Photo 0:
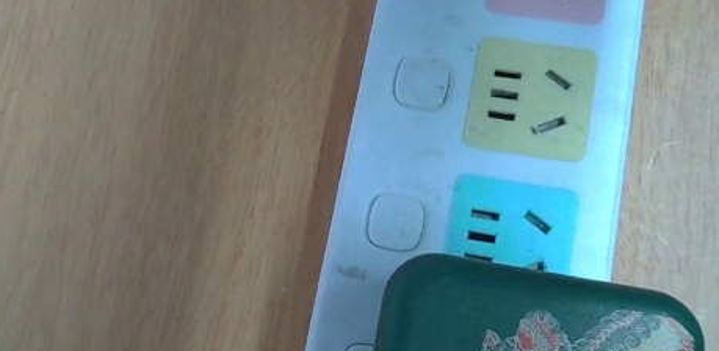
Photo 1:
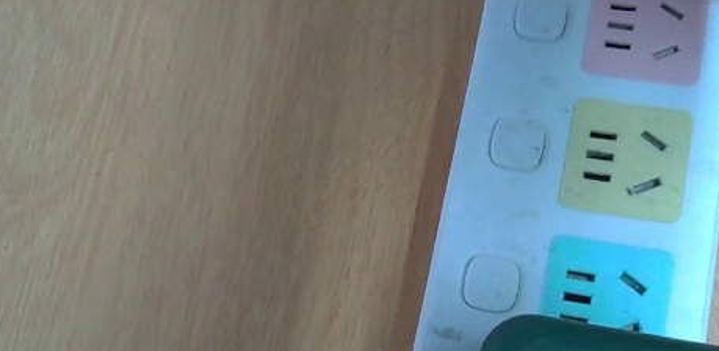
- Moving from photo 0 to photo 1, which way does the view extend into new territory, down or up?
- Up.
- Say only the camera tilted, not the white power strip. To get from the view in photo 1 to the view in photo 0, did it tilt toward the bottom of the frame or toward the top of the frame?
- Toward the bottom of the frame.
